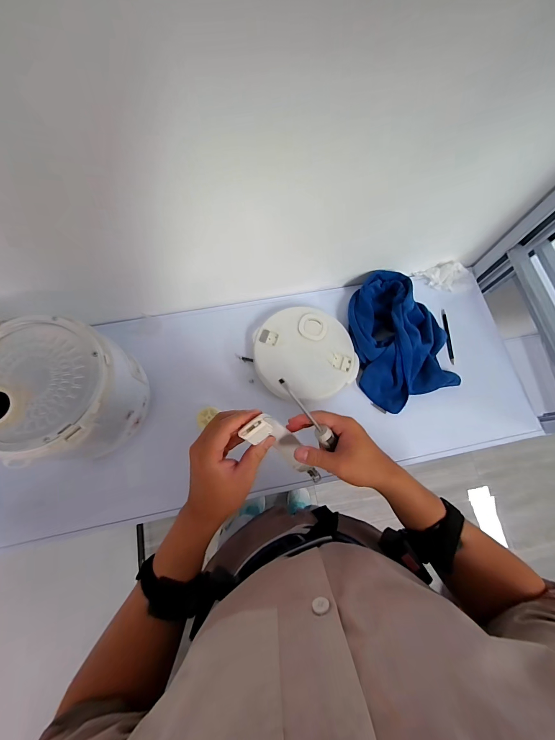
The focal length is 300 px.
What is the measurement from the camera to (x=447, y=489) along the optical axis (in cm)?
167.9

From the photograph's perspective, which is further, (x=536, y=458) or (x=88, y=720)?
(x=536, y=458)

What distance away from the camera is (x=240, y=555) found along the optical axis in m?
0.52

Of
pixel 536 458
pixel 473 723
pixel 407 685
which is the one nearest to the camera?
pixel 473 723

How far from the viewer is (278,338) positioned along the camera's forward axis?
62.0cm

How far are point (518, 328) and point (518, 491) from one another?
1.42 m

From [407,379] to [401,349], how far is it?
0.211 ft

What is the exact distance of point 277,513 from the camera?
60.1cm

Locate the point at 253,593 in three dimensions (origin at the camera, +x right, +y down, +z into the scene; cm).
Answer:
(-2.5, 22.7, 30.8)

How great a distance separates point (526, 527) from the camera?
1739 millimetres

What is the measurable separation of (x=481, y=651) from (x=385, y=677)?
7.6 cm

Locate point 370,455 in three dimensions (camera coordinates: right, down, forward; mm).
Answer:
(120, 110, 390)

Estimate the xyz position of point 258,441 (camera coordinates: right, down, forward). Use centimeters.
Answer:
(-2.2, 8.4, 35.6)

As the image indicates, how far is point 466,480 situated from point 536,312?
134.4cm

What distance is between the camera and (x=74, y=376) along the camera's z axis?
16.30 inches

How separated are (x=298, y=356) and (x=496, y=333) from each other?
1.527 feet

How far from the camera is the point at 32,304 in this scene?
57.5 centimetres

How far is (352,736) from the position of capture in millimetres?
172

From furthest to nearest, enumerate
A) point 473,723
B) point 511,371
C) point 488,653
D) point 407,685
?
point 511,371 > point 488,653 > point 407,685 > point 473,723

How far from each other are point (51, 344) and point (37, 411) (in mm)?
95

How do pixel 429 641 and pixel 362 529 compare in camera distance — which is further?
pixel 362 529

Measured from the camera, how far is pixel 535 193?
0.55 metres

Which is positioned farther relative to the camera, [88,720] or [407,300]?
[407,300]
